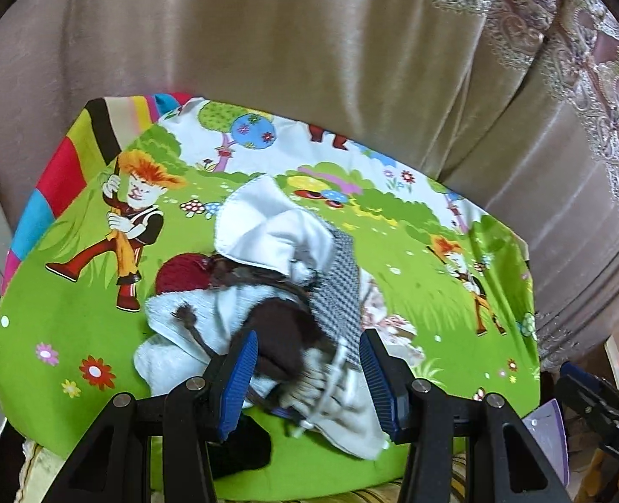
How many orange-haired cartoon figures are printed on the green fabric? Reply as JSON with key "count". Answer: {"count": 2}
whats closer to the camera the black-and-white checked pouch near (x=341, y=293) or point (x=211, y=335)
Answer in a sentence. Answer: The black-and-white checked pouch near (x=341, y=293) and point (x=211, y=335) differ in depth, and the closer of them is point (x=211, y=335).
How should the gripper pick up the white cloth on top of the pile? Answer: Pinch a raised fold and lift slowly
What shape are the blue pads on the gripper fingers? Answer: Long, narrow and roughly rectangular
